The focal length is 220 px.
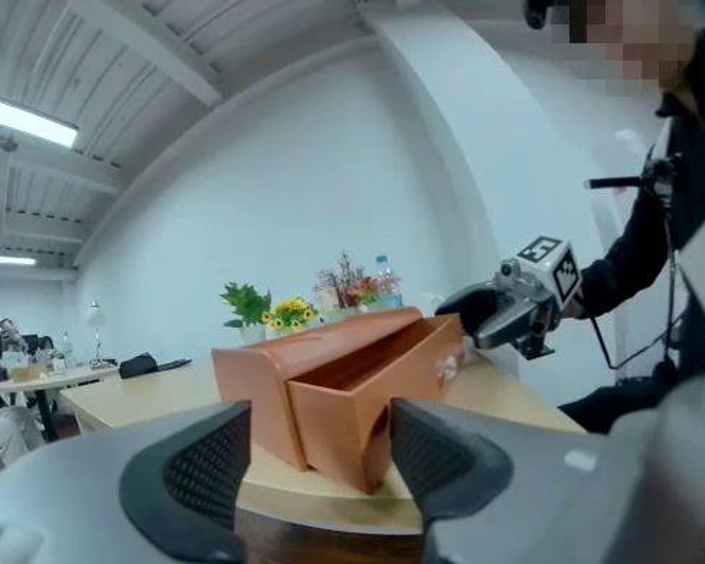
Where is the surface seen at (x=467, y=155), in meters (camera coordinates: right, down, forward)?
(0.494, -0.537, 0.821)

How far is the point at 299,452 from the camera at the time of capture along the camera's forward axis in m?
0.12

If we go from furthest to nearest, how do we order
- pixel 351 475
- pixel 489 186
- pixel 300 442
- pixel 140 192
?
pixel 140 192, pixel 489 186, pixel 300 442, pixel 351 475

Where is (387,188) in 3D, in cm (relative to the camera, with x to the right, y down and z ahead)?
(19.3, -51.0, 115.1)

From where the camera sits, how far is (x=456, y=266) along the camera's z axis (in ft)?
3.47

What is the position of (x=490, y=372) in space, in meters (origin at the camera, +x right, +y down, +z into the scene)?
(0.160, 0.099, 0.218)

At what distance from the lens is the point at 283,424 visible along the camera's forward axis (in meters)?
0.12

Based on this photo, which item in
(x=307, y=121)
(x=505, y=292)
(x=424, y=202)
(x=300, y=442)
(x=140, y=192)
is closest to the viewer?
(x=300, y=442)

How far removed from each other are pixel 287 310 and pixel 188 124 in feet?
6.89

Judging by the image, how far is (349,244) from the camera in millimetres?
1181

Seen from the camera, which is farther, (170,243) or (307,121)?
(170,243)

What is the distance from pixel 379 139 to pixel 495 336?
1.31 metres

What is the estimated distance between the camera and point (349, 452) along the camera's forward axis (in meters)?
0.10

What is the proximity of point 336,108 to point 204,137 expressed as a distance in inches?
48.46

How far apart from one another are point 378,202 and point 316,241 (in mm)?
404

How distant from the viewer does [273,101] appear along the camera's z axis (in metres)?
1.35

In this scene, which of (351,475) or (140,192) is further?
(140,192)

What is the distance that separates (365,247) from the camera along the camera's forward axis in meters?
1.16

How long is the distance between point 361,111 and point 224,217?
116.0 cm

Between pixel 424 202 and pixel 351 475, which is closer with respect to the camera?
pixel 351 475

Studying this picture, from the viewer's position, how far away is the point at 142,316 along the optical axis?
1.59 metres

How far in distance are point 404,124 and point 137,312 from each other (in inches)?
111.98

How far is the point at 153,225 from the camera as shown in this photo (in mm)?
1586
